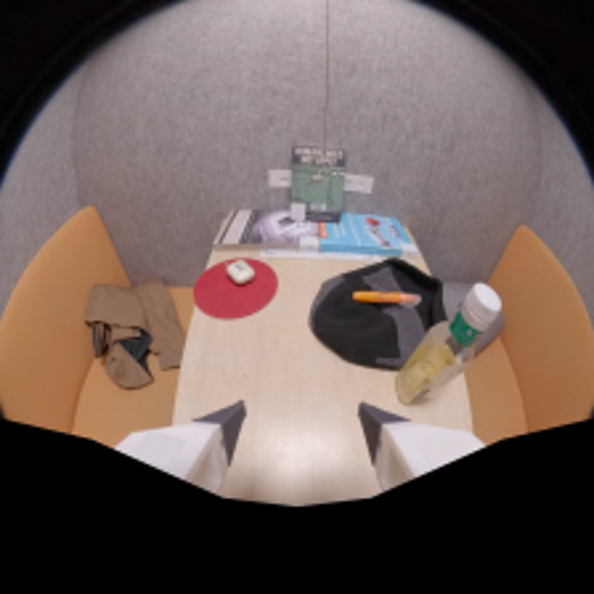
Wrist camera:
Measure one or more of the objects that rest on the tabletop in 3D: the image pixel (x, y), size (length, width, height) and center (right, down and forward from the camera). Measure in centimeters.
clear plastic bottle: [446, 348]; [6.2, 4.7, 20.2]; [16.6, 7.4, 22.8] cm

